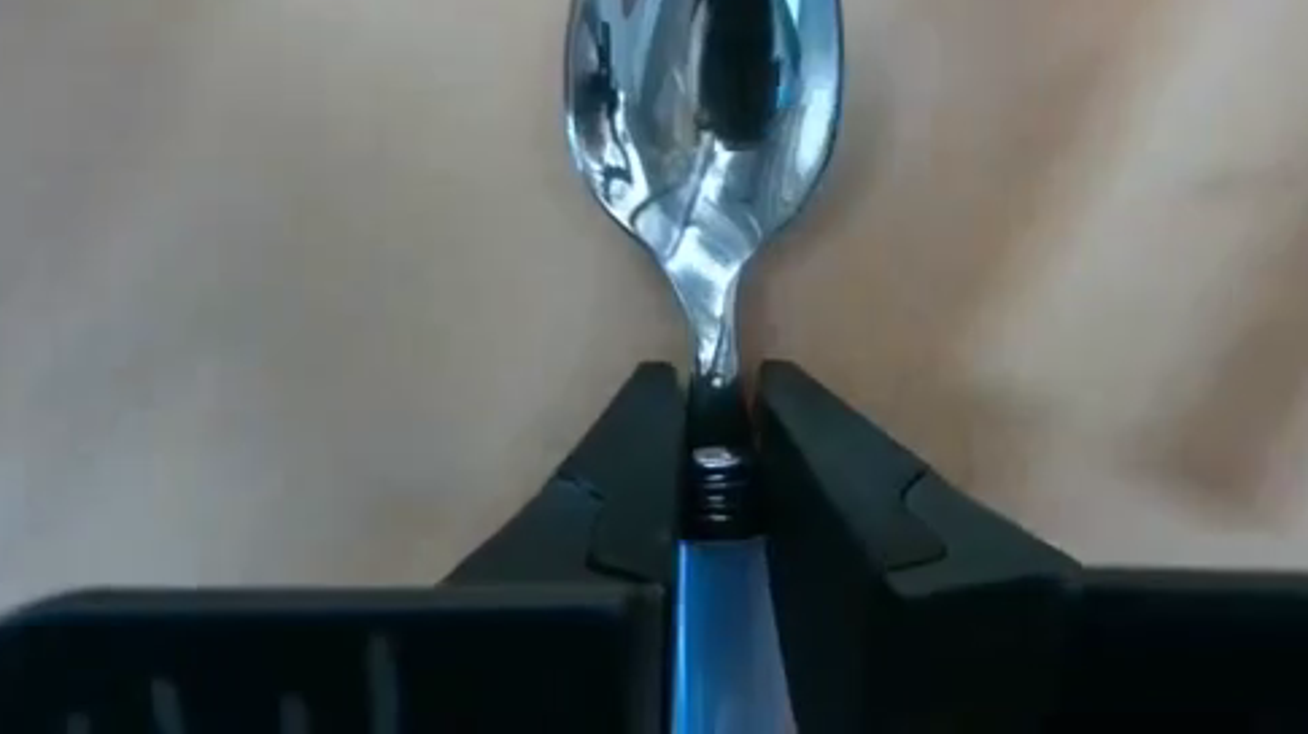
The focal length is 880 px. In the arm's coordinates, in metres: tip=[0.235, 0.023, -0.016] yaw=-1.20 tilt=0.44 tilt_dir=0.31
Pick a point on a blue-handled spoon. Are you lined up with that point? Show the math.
Blue-handled spoon: at (702, 33)
Going straight down, the gripper lands at: (715, 409)
Offset right in the picture ≈ -0.002 m
Offset up in the picture ≈ 0.044 m
Picture right, in the arm's axes = (cos(yaw), sin(yaw)) = (cos(-1.20), sin(-1.20)) = (0.362, -0.932)
Picture up, in the arm's axes = (-sin(yaw), cos(yaw)) = (0.932, 0.362)
Move = offset right × picture right + offset up × picture up = -0.002 × (0.362, -0.932) + 0.044 × (0.932, 0.362) = (0.040, 0.018) m
Goal = tip + move = (0.235, 0.023) + (0.040, 0.018) = (0.275, 0.041) m
Distance to move = √(0.040² + 0.018²) = 0.044 m
Lined up (within 0.02 m)? 0.044 ≥ 0.02, so no
